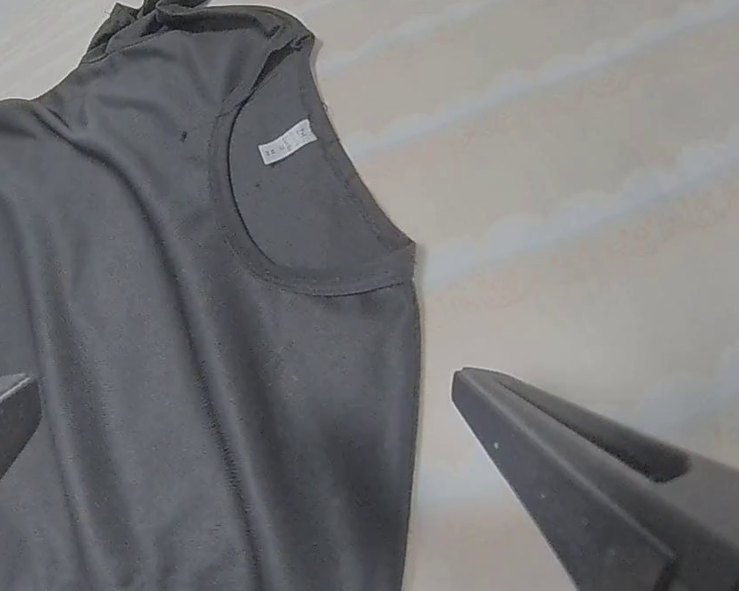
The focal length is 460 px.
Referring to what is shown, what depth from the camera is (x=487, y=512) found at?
14.9 cm

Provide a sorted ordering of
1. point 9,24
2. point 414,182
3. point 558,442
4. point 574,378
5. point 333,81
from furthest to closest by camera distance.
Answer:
point 9,24 → point 333,81 → point 414,182 → point 574,378 → point 558,442

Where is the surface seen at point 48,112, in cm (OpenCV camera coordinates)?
(-28.7, -15.4, 32.1)

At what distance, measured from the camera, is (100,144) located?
0.916ft

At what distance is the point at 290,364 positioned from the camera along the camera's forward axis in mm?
183

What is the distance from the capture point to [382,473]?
159 millimetres

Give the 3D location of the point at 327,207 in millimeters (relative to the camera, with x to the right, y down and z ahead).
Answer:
(-19, -40, 211)

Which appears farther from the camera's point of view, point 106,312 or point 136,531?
point 106,312

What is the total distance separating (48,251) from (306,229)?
18.1cm

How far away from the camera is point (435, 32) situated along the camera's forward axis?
24.5cm

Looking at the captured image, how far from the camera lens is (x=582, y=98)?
7.89 inches

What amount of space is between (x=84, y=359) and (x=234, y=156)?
137 millimetres

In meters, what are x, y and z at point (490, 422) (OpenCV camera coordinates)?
(0.025, 0.026, 0.098)

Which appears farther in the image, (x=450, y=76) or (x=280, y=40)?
(x=280, y=40)

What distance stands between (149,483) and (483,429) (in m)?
0.14

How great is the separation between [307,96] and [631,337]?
0.650 ft

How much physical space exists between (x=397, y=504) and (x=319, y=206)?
0.13m

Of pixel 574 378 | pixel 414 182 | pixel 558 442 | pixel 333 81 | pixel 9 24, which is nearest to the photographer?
pixel 558 442

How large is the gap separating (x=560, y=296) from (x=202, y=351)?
14.3cm

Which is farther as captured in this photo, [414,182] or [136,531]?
[414,182]

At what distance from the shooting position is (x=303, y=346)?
0.18 metres

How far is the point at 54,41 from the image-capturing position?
431 mm

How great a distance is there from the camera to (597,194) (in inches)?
7.14
